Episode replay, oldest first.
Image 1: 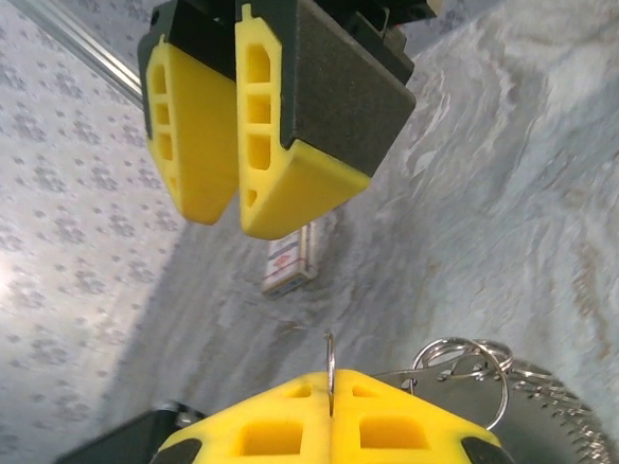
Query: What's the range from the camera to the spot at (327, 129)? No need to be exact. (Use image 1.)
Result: 11 cm
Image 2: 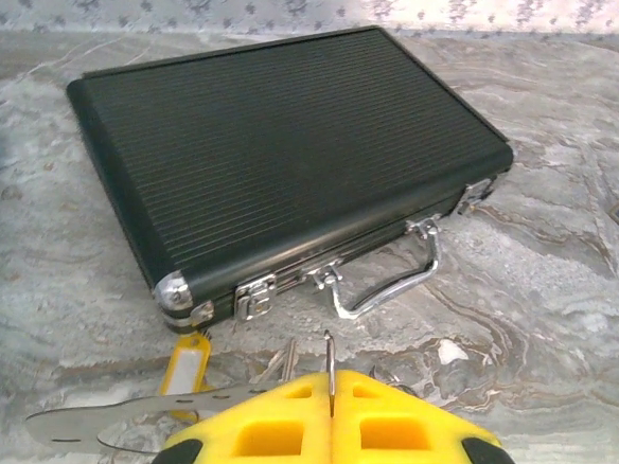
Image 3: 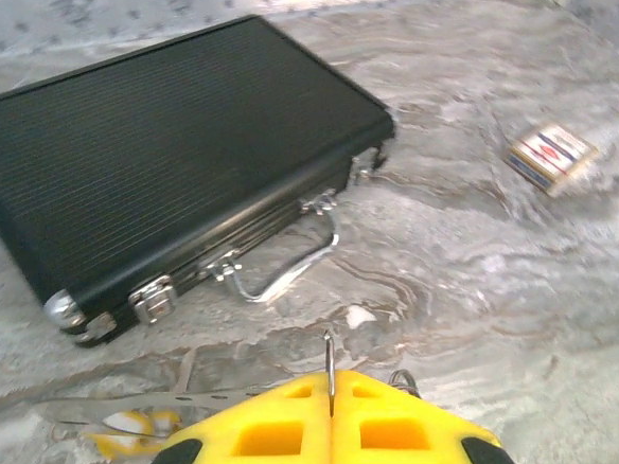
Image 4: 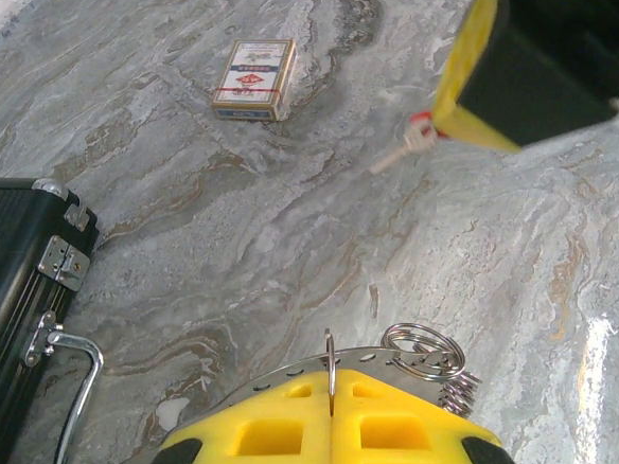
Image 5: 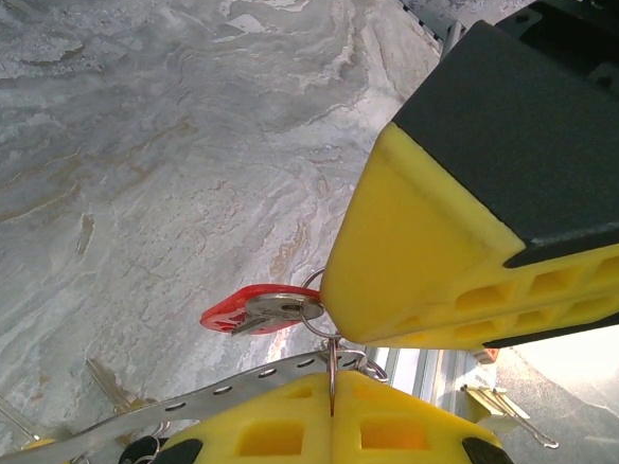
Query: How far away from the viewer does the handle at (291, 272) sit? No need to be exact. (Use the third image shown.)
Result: 32 cm
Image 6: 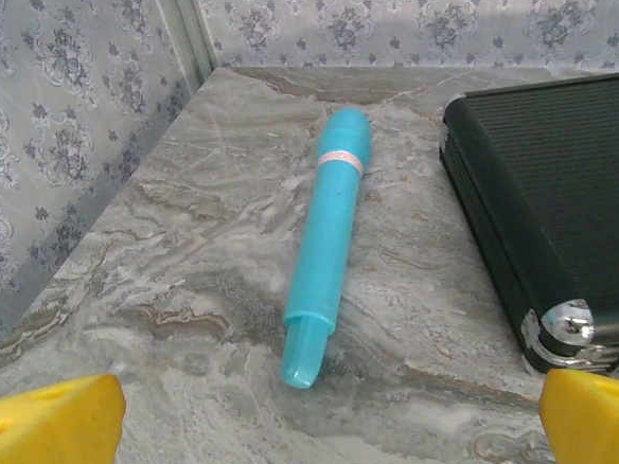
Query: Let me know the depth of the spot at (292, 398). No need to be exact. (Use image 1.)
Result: 8 cm
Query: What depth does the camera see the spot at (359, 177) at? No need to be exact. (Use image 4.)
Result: 33 cm
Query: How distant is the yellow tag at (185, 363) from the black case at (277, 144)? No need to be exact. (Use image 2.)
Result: 16 cm
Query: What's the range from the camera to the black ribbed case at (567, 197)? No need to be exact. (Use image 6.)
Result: 23 cm
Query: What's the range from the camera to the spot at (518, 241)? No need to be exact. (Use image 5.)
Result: 6 cm
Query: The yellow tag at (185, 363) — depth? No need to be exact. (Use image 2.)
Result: 25 cm
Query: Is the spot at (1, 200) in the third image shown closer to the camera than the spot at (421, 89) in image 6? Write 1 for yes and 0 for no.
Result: 1
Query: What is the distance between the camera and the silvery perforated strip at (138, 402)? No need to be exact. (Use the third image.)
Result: 26 cm
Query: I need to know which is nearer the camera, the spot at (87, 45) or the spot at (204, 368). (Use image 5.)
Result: the spot at (204, 368)
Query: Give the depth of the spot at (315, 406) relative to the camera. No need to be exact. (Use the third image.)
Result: 7 cm
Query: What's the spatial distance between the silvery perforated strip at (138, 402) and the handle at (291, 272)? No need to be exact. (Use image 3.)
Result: 13 cm
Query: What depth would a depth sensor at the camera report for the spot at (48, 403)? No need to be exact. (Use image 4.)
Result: 28 cm
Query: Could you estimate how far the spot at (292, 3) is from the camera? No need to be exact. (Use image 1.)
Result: 10 cm
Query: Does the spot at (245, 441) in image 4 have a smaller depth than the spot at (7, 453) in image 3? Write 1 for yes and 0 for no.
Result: 1
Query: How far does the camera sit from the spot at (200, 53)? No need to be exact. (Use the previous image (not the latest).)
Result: 33 cm
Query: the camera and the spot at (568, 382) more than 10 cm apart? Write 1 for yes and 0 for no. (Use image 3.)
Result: 1
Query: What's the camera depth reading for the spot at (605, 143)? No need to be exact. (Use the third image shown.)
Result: 47 cm
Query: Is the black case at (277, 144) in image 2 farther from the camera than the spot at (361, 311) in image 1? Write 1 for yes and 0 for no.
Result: 0
